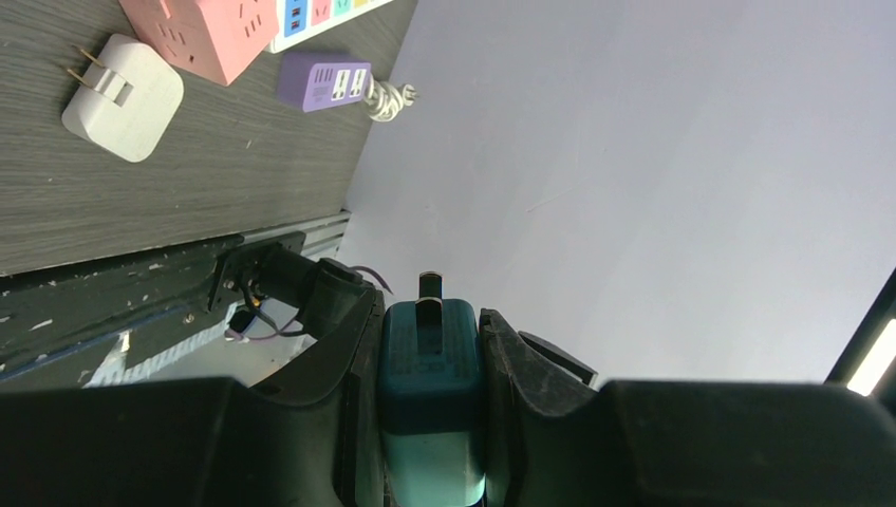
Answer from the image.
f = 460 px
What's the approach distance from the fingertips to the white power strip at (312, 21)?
32.9 cm.
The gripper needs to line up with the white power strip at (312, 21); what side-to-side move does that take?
Left by 11.4 cm.
